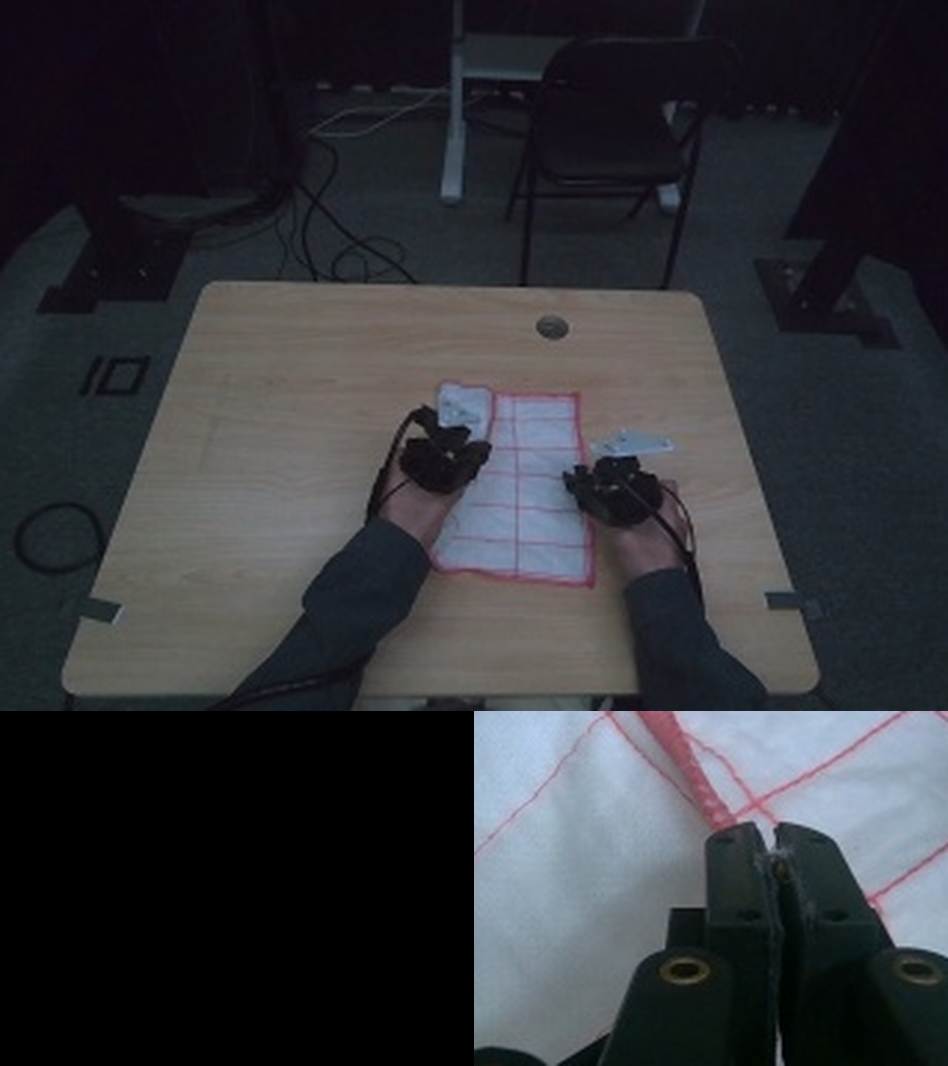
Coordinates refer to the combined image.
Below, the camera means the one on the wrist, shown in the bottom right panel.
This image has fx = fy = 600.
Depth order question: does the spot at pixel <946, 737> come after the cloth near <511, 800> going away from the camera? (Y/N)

Y.

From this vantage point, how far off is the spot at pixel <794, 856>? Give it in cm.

Maybe 9.9 cm.

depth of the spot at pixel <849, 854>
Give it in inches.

The camera is 7.0 in from the spot at pixel <849, 854>.

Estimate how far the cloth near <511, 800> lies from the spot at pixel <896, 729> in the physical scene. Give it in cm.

My estimate is 12.9 cm.

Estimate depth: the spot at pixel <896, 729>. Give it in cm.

The depth is 20.3 cm.

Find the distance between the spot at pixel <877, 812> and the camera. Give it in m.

It's roughly 0.186 m from the lens.

